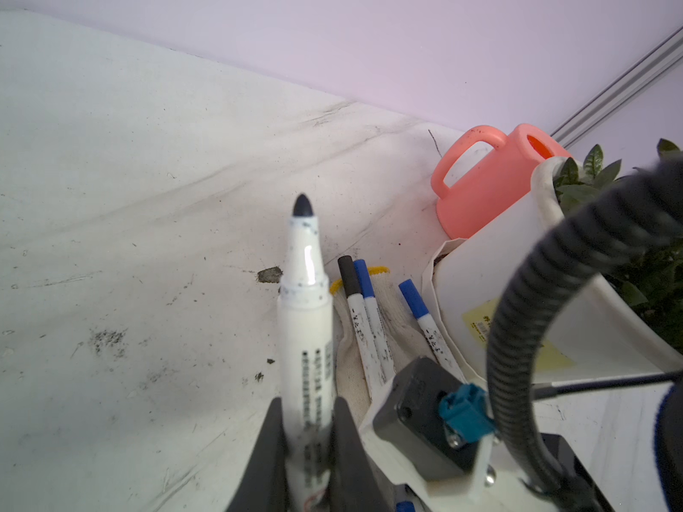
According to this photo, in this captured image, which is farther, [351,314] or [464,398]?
[351,314]

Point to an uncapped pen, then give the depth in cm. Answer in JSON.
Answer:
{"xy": [304, 319], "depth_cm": 6.6}

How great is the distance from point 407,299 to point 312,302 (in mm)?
233

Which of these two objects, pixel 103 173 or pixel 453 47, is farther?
pixel 453 47

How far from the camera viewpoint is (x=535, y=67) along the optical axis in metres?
0.48

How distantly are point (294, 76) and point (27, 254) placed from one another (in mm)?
339

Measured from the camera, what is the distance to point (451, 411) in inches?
4.91

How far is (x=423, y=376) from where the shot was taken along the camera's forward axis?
0.13 m

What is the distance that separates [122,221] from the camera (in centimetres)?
20.2

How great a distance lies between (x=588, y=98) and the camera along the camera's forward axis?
0.57m

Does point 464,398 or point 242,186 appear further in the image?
point 242,186

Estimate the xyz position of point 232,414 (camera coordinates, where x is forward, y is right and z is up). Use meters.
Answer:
(0.183, -0.072, -0.097)

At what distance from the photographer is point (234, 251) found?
23.4cm

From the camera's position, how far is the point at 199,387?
181 millimetres

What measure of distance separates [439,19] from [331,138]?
195 millimetres

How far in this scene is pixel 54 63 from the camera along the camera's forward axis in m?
0.23

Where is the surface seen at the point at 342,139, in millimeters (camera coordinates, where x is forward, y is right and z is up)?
(375, -1, 141)

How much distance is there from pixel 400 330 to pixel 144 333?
0.666 feet
